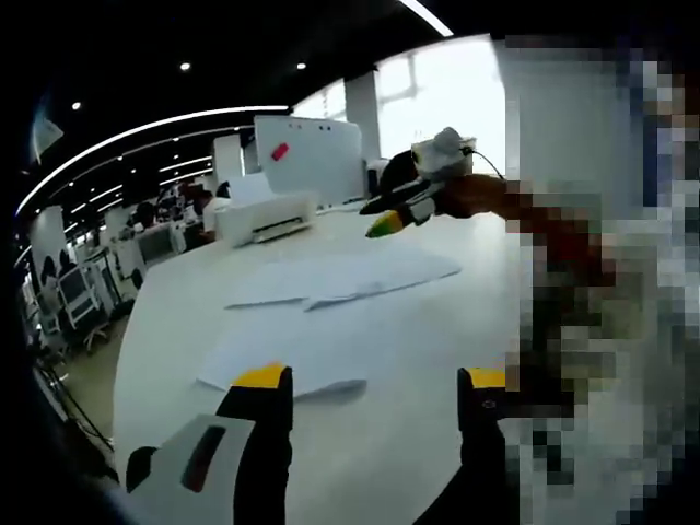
Q1. Tell me the distance from the viewpoint to the surface at (351, 159).
A: 257 inches B: 62 inches C: 126 inches D: 30 inches
A1. B: 62 inches

Q2. Measure the straight-line distance from the surface at (440, 396) to the surface at (350, 81).
A: 156 inches B: 229 inches
A2. A: 156 inches

Q3. Is the surface at (350, 81) nearer to the point the photo was taken from than the surface at (377, 290)?
A: No B: Yes
A3. A: No

Q4. How far does the camera sit from the surface at (451, 94)?
A: 670 inches B: 325 inches C: 77 inches D: 158 inches
A4. C: 77 inches

Q5. Is the surface at (521, 270) located more distant from the camera compared to the surface at (440, 396)?
A: Yes B: No
A5. A: Yes

Q6. i need the depth for the surface at (364, 334)
A: 3 inches B: 2 inches C: 11 inches D: 6 inches
A6. C: 11 inches

Q7. What's the 3D distance the surface at (451, 94) to the surface at (521, 270)?
A: 28 inches B: 53 inches C: 187 inches D: 100 inches
A7. D: 100 inches

Q8. distance from the surface at (351, 159) to the surface at (377, 290)?
A: 56 inches B: 37 inches
A8. A: 56 inches

